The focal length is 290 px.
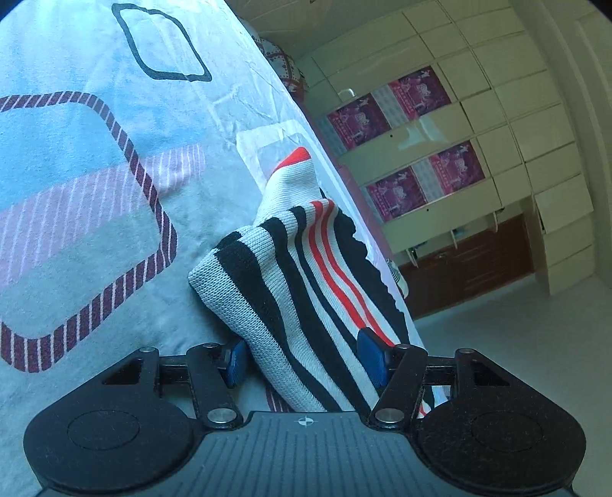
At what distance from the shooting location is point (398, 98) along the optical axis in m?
2.17

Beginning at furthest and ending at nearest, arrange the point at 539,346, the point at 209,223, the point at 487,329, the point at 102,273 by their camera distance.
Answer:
the point at 487,329 → the point at 539,346 → the point at 209,223 → the point at 102,273

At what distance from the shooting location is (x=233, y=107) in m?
0.25

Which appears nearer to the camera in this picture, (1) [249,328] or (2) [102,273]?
(2) [102,273]

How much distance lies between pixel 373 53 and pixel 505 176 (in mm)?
1692

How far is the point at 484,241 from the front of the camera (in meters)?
2.98

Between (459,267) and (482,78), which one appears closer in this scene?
(482,78)

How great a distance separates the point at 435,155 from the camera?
91.44 inches

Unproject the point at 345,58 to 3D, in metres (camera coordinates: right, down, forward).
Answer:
(0.352, -1.882, 2.101)

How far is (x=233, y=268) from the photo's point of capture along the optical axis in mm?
143

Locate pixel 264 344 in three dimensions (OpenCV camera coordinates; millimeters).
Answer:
(-22, 41, 145)

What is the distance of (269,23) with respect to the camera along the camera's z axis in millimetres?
1259

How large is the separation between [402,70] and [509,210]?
1981mm

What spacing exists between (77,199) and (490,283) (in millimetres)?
3979

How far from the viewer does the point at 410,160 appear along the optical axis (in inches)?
94.87

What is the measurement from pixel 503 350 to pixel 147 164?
11.136ft

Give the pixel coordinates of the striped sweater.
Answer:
[291,275]

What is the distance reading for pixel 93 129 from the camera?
0.371 ft
